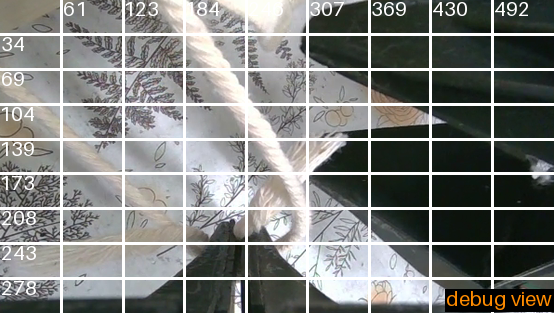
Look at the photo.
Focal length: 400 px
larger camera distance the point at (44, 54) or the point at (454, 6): point at (44, 54)
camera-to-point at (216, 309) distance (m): 0.068
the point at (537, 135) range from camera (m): 0.081
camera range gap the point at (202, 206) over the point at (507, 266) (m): 0.045
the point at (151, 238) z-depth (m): 0.164
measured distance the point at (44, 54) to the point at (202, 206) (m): 0.091
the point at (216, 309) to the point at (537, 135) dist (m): 0.070
